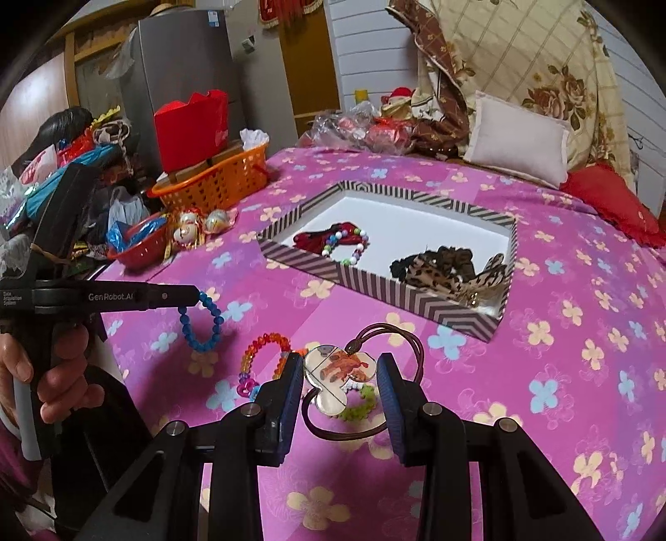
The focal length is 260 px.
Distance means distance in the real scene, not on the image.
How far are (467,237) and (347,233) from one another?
7.21 inches

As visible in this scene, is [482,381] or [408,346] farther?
[408,346]

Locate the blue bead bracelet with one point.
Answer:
(201, 322)

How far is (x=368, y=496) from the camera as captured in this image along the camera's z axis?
14.3 centimetres

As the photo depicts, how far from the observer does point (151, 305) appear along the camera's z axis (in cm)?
15.0

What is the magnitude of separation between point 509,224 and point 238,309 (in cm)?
41.1

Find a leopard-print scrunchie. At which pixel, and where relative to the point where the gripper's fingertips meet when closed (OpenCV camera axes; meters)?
(441, 271), offset (0.113, -0.063, 0.131)

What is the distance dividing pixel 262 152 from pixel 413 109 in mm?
684

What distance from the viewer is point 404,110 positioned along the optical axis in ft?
2.789

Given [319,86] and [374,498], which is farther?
[319,86]

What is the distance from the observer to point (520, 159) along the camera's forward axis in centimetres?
62.0

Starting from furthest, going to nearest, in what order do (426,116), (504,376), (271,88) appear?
1. (271,88)
2. (426,116)
3. (504,376)

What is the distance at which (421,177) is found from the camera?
55.7 cm

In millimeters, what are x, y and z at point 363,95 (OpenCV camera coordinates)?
(138, -976, 967)

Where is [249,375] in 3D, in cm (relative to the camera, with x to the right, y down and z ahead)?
(-8.4, 7.8, 23.2)

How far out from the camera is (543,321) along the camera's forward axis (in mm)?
221

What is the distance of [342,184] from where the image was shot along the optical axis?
47.1cm

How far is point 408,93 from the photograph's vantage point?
846 mm

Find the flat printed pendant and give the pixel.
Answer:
[337, 376]

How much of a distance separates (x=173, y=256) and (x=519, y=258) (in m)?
0.609
